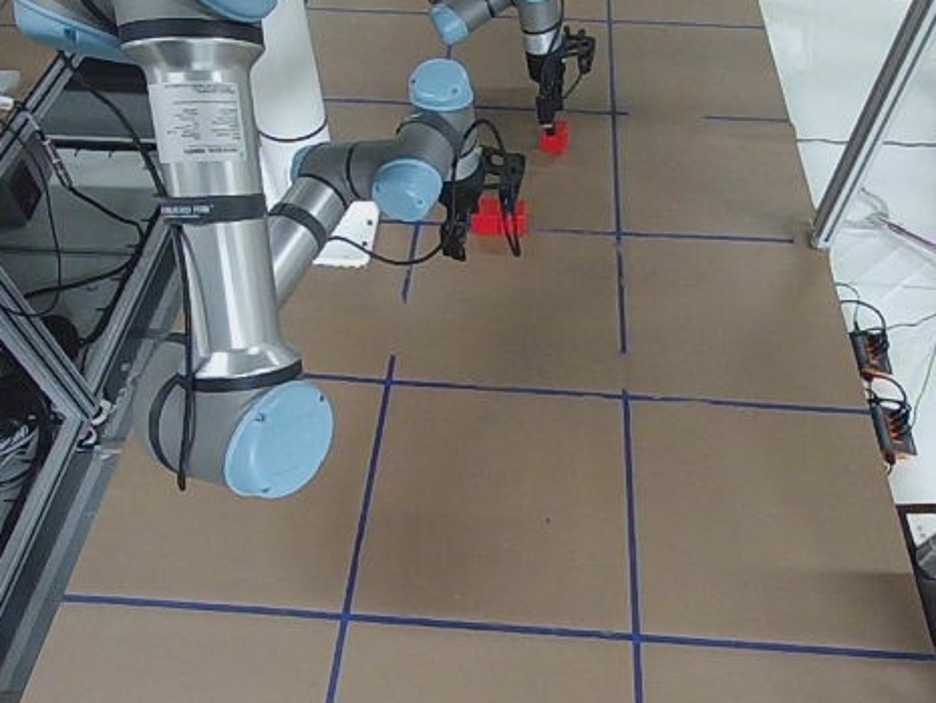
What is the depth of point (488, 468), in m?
1.158
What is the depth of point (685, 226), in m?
1.486
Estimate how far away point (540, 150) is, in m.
1.618
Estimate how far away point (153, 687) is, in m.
0.971
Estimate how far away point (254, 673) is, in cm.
98.1
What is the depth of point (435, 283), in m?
1.391
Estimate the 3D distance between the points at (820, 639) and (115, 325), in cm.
211.0
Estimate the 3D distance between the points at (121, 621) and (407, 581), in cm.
39.3
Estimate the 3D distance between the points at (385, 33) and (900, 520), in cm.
161.9
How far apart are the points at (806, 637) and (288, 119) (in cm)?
112.5
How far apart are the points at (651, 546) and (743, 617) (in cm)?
15.5
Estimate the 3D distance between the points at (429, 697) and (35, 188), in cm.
246.3
